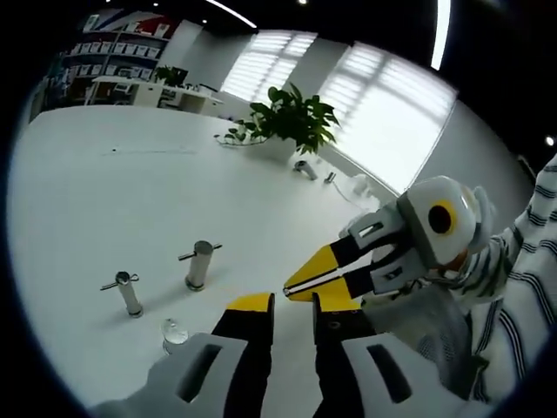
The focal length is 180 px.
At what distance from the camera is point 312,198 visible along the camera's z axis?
640 millimetres

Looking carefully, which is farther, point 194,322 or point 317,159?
point 317,159

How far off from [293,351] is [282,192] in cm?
44.0

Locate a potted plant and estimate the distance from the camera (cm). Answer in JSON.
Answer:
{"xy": [291, 118], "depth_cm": 69.4}

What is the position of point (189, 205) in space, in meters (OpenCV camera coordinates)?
(-0.176, -0.011, 0.285)

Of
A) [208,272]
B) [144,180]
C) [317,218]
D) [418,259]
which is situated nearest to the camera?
[418,259]

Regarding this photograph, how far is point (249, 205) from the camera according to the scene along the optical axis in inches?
15.41

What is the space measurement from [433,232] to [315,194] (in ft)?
1.93

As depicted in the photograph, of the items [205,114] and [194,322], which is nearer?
[194,322]

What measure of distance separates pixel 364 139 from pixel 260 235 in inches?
89.77

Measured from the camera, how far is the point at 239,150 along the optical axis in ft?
2.23

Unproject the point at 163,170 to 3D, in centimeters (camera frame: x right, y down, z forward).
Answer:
(-27.2, -9.0, 31.8)

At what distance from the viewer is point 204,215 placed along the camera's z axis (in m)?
0.29

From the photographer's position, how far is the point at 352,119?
84.00 inches

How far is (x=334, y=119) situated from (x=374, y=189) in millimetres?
1729

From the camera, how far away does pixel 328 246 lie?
0.472 ft

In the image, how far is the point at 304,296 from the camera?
0.427ft

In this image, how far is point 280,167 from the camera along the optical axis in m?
0.77
